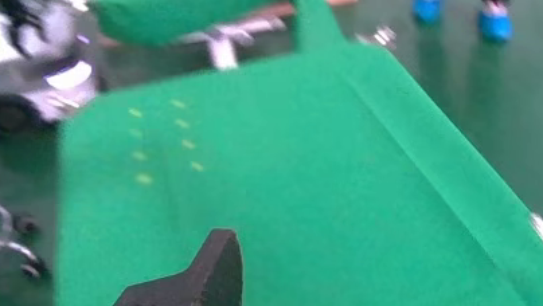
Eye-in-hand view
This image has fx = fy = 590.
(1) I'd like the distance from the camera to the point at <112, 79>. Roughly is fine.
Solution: approximately 225 cm
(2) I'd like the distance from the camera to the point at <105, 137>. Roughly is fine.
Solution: approximately 97 cm
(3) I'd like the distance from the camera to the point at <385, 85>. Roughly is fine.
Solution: approximately 93 cm
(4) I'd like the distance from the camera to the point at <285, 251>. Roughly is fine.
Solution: approximately 69 cm
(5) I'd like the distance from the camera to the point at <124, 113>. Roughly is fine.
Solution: approximately 102 cm
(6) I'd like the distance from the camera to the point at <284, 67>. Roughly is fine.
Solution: approximately 103 cm
